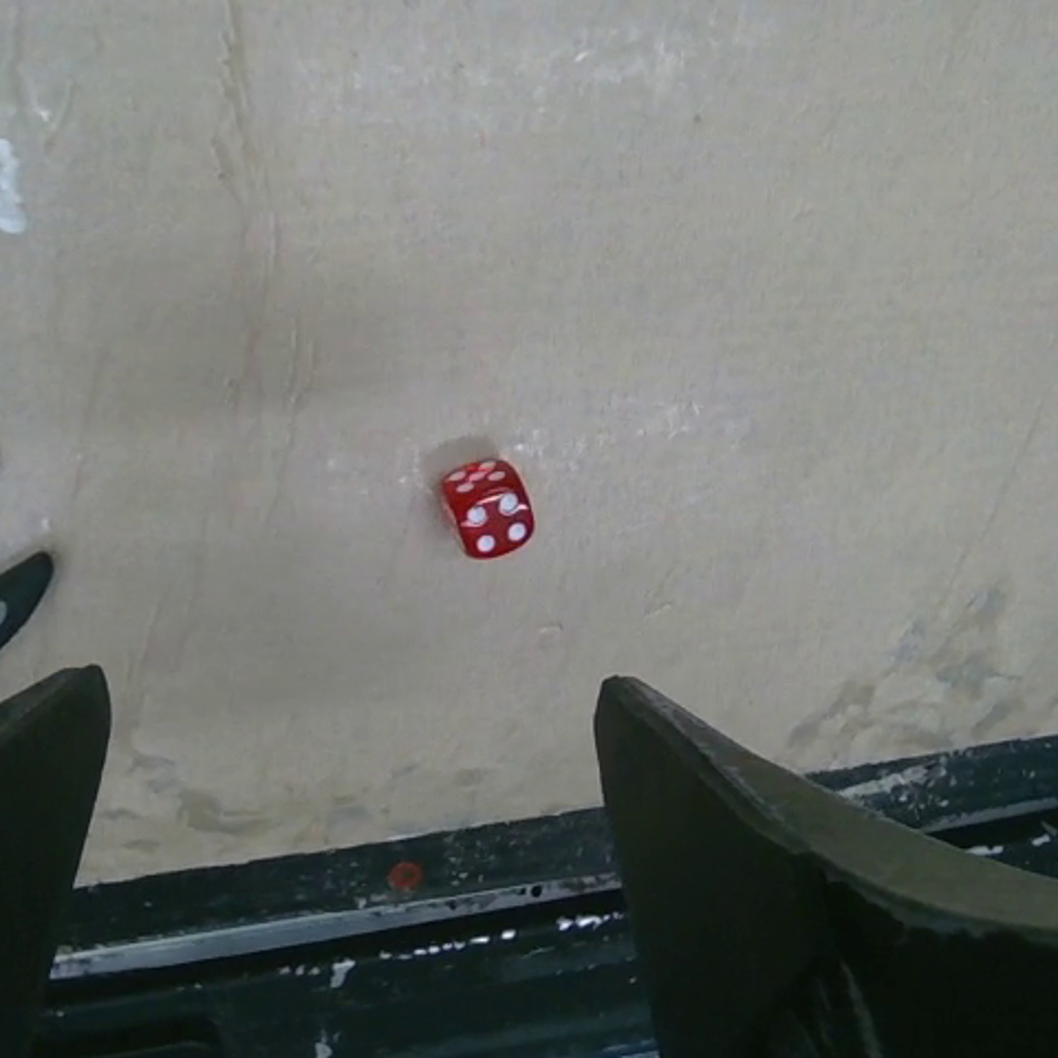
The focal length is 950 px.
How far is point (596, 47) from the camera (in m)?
0.196
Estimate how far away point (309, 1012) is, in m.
0.288
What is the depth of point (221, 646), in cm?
23.7
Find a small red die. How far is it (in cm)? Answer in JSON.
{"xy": [486, 497], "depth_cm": 21.5}
